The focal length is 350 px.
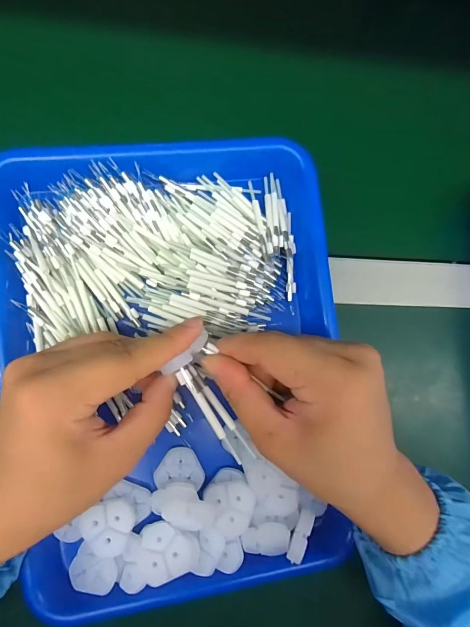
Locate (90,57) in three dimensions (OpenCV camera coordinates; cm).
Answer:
(-40.3, -69.2, 97.0)

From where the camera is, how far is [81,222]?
0.805 ft

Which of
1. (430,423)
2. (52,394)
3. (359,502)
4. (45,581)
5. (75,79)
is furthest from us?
(75,79)

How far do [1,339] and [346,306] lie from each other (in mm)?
293

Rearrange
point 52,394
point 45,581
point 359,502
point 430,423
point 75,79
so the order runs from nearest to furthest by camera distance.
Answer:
point 52,394, point 359,502, point 45,581, point 430,423, point 75,79

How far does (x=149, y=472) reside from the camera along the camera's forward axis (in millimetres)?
261

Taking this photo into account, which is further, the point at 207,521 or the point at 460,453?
the point at 460,453

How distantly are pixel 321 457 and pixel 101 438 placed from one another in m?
0.118

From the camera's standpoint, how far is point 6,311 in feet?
0.762

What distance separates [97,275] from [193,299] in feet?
0.242

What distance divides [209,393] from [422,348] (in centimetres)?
22.6

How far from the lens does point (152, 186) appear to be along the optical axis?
0.885 feet

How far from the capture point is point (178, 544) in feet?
0.753

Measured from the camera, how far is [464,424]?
1.089 ft

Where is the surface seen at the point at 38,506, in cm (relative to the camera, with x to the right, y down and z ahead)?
(-10.1, 9.9, 16.0)

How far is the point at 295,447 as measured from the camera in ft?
0.622

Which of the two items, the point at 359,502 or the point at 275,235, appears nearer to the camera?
the point at 359,502

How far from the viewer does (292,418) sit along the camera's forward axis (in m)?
0.193

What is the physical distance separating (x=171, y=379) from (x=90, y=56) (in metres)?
1.127

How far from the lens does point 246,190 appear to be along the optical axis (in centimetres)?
29.5

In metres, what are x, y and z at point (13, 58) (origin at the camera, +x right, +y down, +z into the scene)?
(-0.551, -0.623, 0.858)

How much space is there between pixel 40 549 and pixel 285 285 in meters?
0.274

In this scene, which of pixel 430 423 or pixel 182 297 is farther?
pixel 430 423
